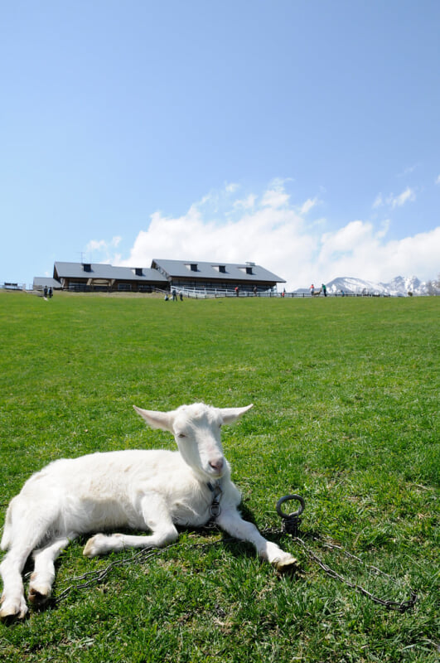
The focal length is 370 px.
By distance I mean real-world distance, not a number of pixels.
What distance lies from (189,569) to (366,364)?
33.3 feet

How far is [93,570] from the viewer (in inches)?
137

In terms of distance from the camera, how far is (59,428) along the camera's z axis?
819 centimetres

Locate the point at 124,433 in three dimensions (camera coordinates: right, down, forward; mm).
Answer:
(-1941, 2084, 7621)

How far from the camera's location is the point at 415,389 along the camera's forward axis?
342 inches

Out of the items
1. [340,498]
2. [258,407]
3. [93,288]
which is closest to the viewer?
[340,498]

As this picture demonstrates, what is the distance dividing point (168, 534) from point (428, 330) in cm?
1912

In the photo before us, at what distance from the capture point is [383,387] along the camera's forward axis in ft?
30.3

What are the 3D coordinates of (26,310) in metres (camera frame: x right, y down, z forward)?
(-18.27, -1.99, 35.25)

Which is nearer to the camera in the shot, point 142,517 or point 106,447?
point 142,517

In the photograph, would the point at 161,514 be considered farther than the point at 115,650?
Yes

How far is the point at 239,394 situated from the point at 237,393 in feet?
0.58

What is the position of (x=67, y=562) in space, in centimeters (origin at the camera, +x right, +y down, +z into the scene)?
(-149, 225, 365)

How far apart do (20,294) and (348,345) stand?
57252mm

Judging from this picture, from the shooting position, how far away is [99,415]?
355 inches

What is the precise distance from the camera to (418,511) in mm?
4016

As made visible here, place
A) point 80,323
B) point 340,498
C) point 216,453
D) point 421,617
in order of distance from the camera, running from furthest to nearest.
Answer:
1. point 80,323
2. point 340,498
3. point 216,453
4. point 421,617

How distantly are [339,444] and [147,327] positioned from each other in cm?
2137

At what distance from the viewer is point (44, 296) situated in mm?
57781

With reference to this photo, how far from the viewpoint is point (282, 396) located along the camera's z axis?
373 inches

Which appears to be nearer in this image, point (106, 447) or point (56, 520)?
point (56, 520)

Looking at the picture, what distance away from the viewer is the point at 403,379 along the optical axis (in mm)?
9719

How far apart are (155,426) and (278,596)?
6.56 feet
